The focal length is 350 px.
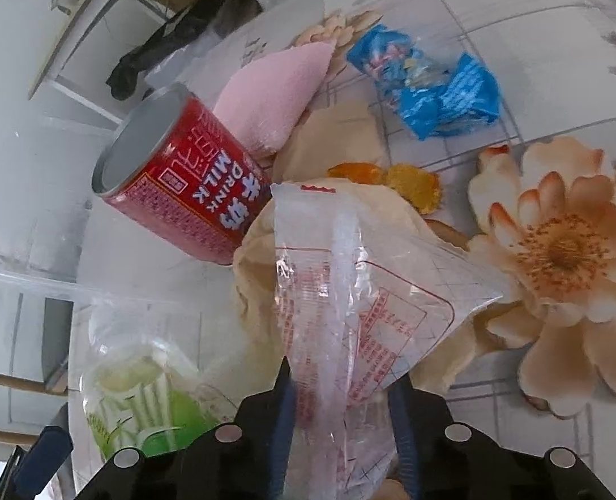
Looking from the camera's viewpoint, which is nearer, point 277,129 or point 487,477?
point 487,477

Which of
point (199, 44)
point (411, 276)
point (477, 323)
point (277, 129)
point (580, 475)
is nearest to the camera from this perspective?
point (580, 475)

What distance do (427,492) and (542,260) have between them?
97 mm

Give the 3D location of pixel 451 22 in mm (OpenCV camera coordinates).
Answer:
(82, -144, 169)

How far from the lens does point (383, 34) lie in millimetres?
159

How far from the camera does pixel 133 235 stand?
9.97 inches

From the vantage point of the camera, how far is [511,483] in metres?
0.053

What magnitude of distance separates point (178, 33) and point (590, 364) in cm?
107.3

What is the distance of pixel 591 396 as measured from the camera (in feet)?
0.273

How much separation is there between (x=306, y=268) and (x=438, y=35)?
0.169 m

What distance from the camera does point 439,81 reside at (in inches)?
5.10

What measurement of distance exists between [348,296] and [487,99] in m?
0.109

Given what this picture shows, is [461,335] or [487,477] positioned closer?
[487,477]

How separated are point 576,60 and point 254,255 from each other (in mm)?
186

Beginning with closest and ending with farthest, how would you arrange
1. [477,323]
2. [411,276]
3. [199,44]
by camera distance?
[411,276] → [477,323] → [199,44]

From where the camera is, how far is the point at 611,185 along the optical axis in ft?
0.316

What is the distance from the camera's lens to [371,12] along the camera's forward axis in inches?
8.13

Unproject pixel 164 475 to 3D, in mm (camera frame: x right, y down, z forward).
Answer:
(-36, 52, 65)

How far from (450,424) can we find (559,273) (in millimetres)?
75

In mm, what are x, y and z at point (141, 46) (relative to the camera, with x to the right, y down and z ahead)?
(-545, -659, 887)

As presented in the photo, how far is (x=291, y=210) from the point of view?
0.105 meters

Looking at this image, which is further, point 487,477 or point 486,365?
point 486,365

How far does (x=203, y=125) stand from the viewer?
0.448 feet
